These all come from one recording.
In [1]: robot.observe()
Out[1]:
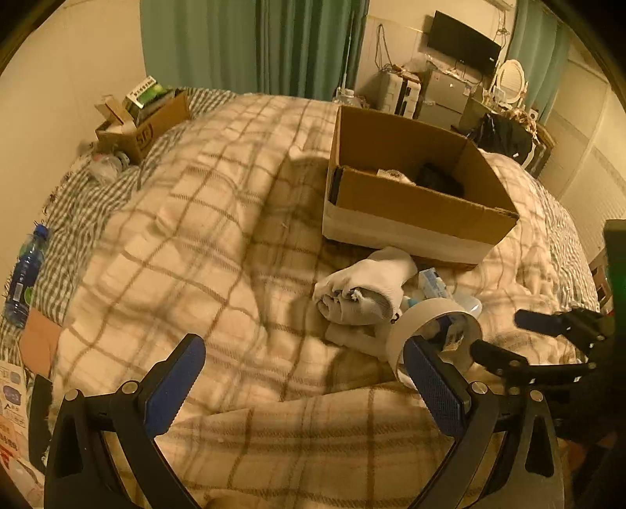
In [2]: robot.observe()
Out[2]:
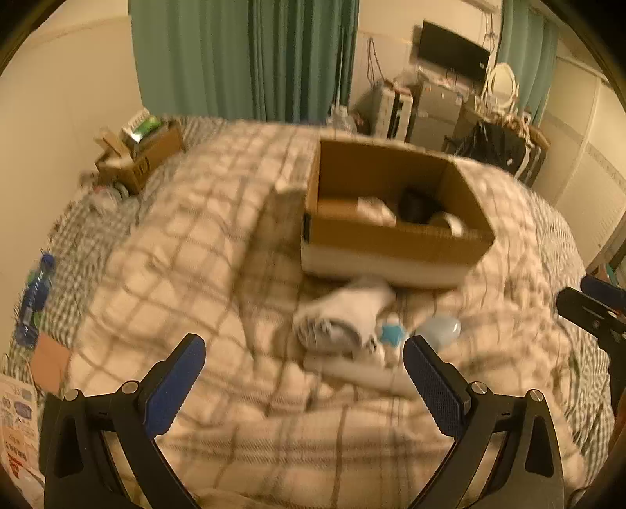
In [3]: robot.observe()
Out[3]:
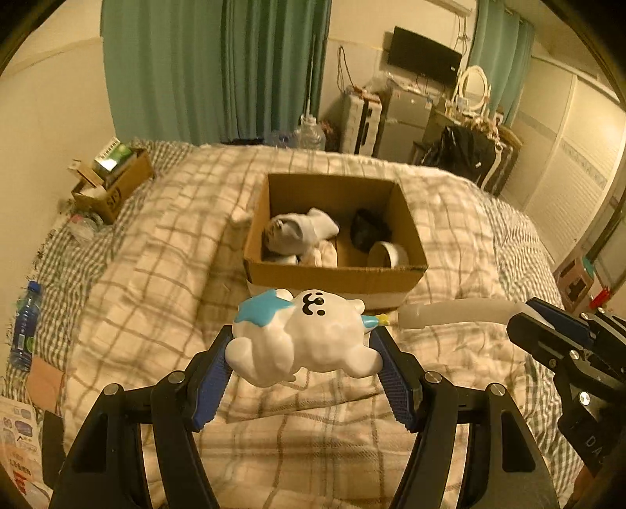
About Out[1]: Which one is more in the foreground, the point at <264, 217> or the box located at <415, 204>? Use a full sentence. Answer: From the camera's viewpoint, the closer of the point at <264, 217> and the box located at <415, 204> is the box located at <415, 204>.
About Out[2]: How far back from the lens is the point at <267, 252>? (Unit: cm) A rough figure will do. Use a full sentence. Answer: The camera sees the point at <267, 252> at a depth of 31 cm.
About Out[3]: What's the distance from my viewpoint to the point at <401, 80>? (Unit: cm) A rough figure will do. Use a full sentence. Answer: Seen from the camera, the point at <401, 80> lies at a depth of 161 cm.
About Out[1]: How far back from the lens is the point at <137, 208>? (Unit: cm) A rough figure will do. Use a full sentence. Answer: Judging by eye, the point at <137, 208> is 21 cm from the camera.
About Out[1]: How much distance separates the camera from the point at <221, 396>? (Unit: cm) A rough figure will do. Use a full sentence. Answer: Judging by eye, the point at <221, 396> is 17 cm from the camera.
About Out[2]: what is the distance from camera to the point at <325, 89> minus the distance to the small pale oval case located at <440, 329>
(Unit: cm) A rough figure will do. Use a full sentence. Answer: How much farther the point at <325, 89> is than the small pale oval case located at <440, 329> from the camera: 145 cm.
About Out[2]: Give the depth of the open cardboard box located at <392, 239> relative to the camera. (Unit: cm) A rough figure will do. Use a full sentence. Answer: The distance from the camera to the open cardboard box located at <392, 239> is 21 cm.
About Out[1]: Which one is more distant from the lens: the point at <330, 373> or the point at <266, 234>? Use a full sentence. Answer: Comparing how far the point at <330, 373> and the point at <266, 234> are from the camera, the farther is the point at <266, 234>.
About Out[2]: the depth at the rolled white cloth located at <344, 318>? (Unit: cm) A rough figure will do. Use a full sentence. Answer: In camera coordinates, the rolled white cloth located at <344, 318> has a depth of 20 cm.
